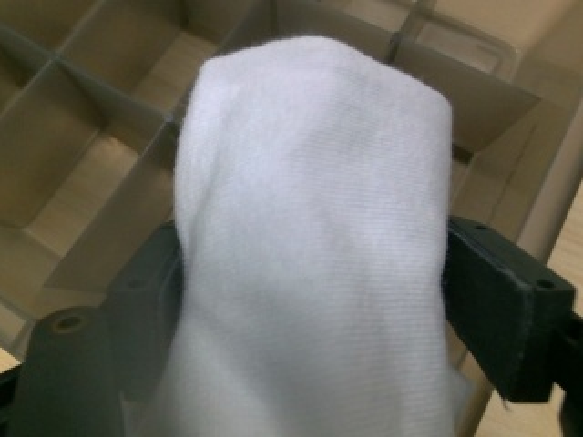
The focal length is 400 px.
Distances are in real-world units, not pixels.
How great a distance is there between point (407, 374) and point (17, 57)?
222 millimetres

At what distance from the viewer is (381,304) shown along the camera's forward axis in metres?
0.069

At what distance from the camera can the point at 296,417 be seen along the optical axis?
0.065 meters

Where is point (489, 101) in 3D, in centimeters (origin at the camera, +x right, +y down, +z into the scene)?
(7.9, -4.7, 15.9)

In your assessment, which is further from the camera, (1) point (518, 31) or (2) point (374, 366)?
(1) point (518, 31)

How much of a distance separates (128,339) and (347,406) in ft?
0.129

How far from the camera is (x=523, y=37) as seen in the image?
207 mm

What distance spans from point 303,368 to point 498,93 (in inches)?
5.46

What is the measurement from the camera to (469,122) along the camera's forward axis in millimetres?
176

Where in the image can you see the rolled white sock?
(312, 226)

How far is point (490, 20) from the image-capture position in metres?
0.210

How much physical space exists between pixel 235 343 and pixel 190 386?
0.44 inches

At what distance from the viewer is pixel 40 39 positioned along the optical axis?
208mm

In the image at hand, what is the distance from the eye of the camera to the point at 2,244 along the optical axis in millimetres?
151

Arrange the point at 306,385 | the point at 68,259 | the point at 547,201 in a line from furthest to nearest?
the point at 68,259, the point at 547,201, the point at 306,385

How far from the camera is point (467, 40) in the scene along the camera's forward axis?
212 millimetres

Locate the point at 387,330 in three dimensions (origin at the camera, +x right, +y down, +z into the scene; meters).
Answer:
(0.016, 0.019, 0.069)

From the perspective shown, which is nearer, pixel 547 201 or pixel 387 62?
pixel 547 201
